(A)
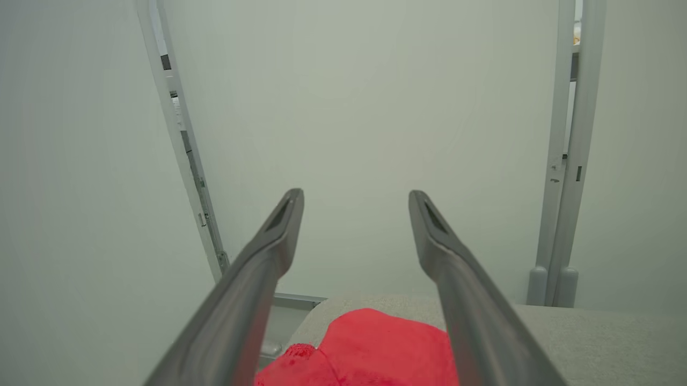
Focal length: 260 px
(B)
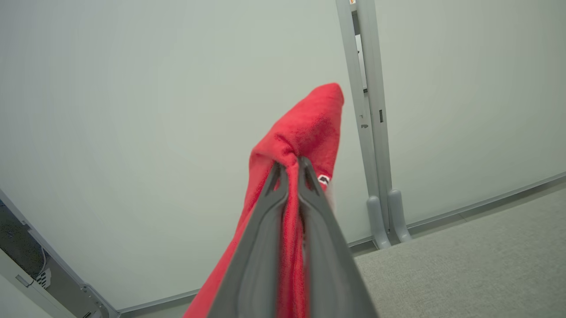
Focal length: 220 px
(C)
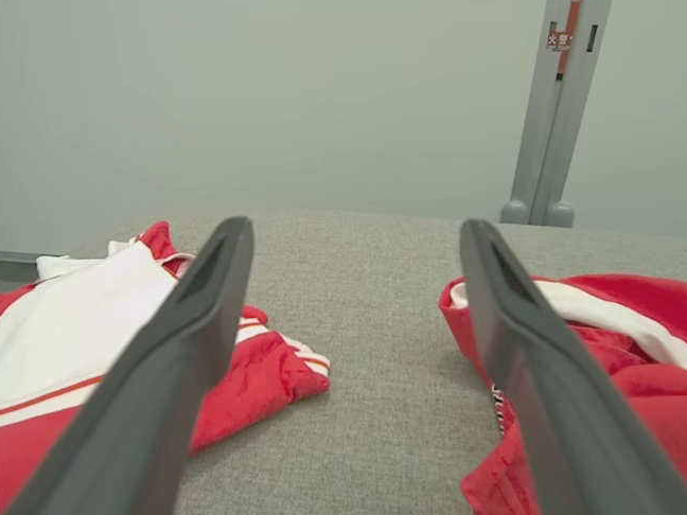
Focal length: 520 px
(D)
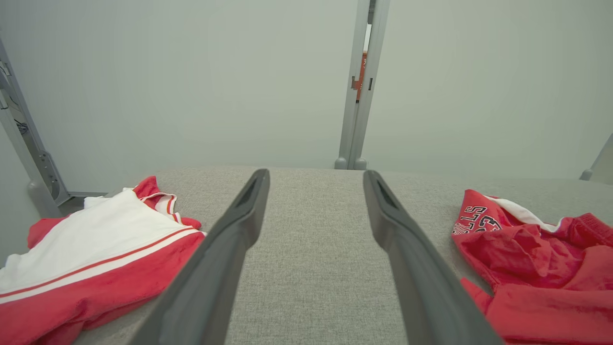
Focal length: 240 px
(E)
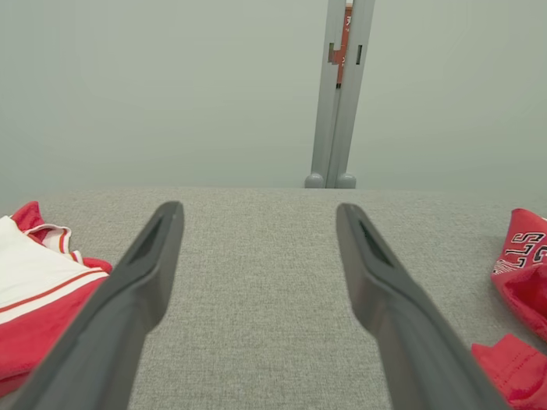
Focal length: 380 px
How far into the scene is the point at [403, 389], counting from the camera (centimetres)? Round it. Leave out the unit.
7
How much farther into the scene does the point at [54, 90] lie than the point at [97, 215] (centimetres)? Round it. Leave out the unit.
29
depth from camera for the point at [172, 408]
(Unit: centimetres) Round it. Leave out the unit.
21
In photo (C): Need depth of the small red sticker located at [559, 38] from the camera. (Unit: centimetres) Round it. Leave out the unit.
65
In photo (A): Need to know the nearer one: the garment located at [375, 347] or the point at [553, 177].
garment located at [375, 347]
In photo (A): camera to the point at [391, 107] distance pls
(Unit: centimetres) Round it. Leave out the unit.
64
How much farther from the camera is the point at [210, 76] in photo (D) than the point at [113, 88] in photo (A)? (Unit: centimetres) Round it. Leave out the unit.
20
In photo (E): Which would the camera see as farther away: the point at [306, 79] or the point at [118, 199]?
point at [306, 79]
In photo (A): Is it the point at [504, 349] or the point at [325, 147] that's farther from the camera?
point at [325, 147]
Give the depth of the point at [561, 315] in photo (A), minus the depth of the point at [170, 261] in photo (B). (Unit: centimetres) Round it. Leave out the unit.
-31
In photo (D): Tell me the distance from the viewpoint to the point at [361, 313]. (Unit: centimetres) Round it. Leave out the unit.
20
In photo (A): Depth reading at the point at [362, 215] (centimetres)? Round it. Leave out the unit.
74
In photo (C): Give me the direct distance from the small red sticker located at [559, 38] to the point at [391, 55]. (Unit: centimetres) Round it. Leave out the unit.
22
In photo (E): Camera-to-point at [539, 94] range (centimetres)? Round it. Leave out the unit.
77
